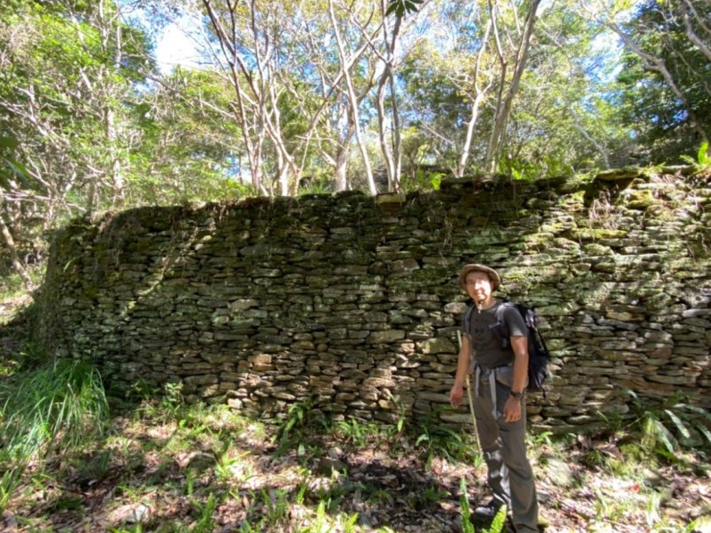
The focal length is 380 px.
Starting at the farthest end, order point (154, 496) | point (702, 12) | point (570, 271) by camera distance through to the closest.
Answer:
point (702, 12) → point (570, 271) → point (154, 496)

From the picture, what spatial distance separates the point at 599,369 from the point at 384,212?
227cm

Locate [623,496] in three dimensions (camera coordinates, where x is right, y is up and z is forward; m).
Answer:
(1.94, -1.66, 2.89)

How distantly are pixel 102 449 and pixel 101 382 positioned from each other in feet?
2.60

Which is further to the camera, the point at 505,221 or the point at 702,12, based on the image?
the point at 702,12

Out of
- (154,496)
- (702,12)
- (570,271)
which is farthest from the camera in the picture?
(702,12)

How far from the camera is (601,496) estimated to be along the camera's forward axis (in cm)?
288

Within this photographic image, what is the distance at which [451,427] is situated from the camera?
3417 millimetres

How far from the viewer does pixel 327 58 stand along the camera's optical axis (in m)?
7.75

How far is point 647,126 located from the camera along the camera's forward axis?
29.6 feet

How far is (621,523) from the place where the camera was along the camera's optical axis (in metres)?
2.68

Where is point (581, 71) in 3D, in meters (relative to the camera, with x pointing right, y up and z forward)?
(6.87, 5.99, 11.58)

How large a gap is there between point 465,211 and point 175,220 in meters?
2.95

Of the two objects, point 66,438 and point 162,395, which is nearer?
point 66,438

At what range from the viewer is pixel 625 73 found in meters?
10.2

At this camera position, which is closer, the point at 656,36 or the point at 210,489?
the point at 210,489

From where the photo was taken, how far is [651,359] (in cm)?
326

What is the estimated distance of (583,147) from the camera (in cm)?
1258

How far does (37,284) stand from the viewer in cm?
634

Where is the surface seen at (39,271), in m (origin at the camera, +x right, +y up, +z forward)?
(-5.87, -0.08, 6.72)

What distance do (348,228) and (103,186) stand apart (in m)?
5.86

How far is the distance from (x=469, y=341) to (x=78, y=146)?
6407 mm

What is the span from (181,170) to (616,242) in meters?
7.53
